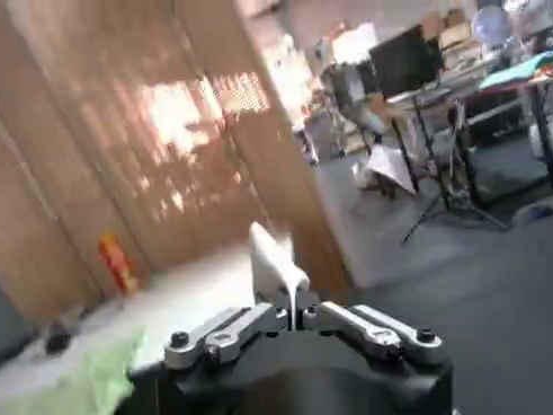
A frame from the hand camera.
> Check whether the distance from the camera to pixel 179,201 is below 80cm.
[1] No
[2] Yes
1
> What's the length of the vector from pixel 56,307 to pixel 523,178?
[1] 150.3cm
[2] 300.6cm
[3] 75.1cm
2
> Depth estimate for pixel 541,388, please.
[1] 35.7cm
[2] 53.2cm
1
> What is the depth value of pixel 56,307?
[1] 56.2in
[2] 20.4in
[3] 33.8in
1
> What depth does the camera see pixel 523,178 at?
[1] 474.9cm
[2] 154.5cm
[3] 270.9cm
3
